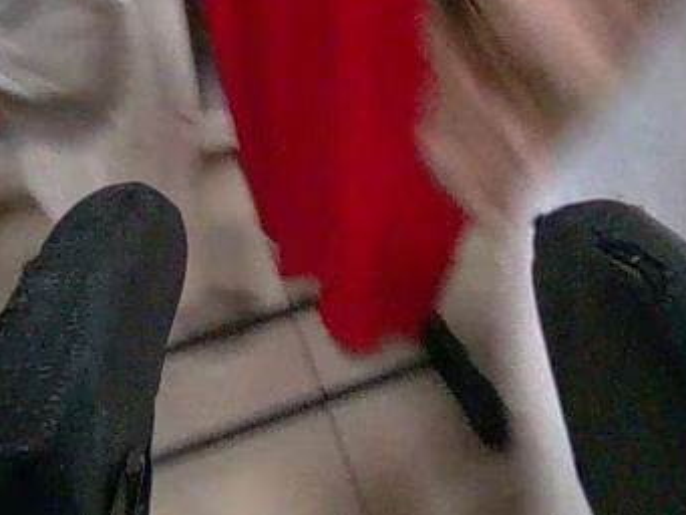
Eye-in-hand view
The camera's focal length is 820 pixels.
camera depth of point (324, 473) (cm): 91.2
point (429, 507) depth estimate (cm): 89.3
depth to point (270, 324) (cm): 103.5
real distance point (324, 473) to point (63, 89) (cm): 54.5
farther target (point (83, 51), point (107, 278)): point (83, 51)
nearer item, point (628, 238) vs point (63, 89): point (628, 238)
